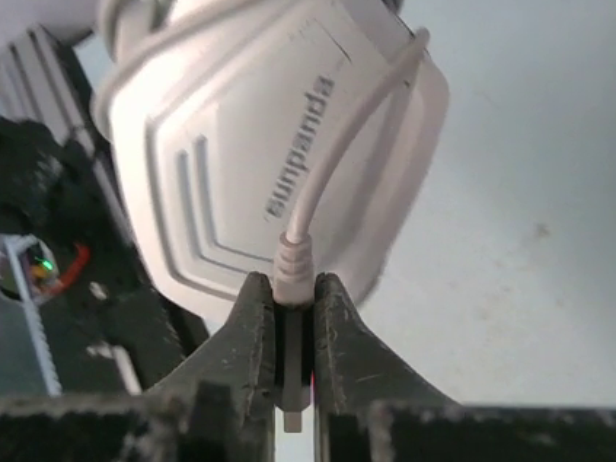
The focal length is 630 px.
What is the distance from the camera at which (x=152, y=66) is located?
0.525ft

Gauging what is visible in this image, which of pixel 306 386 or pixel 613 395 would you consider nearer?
pixel 306 386

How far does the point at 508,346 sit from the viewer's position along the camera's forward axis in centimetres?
45.6

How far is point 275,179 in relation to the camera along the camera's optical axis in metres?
0.16

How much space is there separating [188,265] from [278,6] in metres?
0.07

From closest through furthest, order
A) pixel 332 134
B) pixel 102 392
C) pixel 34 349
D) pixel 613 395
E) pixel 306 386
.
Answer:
pixel 306 386 < pixel 332 134 < pixel 613 395 < pixel 102 392 < pixel 34 349

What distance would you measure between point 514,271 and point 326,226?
342 mm

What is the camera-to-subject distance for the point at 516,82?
533mm

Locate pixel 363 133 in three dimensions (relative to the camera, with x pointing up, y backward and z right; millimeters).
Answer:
(25, -161, 14)

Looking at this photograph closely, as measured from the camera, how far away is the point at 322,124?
0.16 m

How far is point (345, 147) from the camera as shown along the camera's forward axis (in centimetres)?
15.2

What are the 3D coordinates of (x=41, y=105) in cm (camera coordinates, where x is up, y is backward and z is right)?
(14.5, -71.5, -30.9)

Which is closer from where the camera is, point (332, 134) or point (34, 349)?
point (332, 134)

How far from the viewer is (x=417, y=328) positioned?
0.48 metres

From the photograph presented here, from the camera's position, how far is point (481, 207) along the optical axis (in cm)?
50.2

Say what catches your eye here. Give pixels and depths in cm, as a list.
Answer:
- earcup [274, 136]: 15.8 cm

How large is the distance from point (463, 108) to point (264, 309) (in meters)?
0.46

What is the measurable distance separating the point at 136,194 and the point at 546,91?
0.44 meters
